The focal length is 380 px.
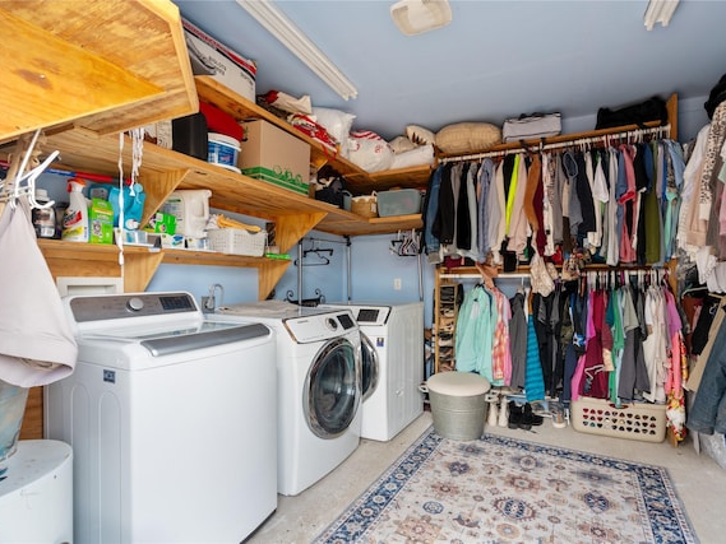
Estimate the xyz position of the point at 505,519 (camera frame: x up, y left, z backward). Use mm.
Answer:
(-1136, -658, -1733)

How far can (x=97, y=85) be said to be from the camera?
92 centimetres

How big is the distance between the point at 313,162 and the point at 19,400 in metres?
2.00

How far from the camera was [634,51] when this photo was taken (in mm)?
2033

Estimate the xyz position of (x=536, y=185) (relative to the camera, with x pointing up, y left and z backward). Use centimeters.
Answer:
(60, -121, -261)

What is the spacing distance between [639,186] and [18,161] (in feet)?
9.73

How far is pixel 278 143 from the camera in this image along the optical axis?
2153 millimetres

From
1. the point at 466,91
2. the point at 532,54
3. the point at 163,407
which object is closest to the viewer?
the point at 163,407

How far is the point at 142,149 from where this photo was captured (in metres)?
1.50

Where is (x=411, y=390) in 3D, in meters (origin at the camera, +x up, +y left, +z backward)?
(-0.91, -0.38, -2.93)

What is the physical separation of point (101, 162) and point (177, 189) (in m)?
0.41

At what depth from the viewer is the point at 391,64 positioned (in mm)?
2181

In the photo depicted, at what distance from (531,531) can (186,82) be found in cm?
211

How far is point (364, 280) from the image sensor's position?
3786 millimetres

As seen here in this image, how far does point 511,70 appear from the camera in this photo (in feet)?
7.37

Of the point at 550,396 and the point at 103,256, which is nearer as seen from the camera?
the point at 103,256

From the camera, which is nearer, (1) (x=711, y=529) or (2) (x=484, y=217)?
(1) (x=711, y=529)

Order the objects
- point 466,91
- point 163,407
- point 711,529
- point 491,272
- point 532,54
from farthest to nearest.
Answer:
1. point 491,272
2. point 466,91
3. point 532,54
4. point 711,529
5. point 163,407

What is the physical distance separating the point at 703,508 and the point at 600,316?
1.16 m

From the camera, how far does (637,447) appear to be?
2402mm

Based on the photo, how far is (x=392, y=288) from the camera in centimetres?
366

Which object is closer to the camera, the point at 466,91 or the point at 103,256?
the point at 103,256

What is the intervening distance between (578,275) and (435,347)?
1.20 metres
